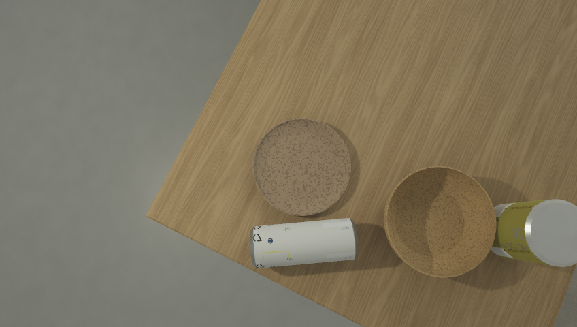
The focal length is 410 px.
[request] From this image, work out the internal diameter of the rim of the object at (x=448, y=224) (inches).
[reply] Approximately 5 in
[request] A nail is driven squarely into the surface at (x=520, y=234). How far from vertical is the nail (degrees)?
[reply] Approximately 90 degrees
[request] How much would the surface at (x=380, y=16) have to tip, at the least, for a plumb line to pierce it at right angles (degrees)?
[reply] Approximately 0 degrees
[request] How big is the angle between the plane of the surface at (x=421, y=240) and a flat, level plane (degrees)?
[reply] Approximately 0 degrees
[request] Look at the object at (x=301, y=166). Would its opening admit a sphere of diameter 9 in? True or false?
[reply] False
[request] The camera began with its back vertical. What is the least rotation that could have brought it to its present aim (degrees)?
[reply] Approximately 82 degrees
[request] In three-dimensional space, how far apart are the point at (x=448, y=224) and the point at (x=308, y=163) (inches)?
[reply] Approximately 8 in
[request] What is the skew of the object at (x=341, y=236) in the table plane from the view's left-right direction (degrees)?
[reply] Approximately 5 degrees
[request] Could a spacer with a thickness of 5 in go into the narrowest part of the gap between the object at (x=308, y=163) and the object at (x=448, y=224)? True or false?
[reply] False
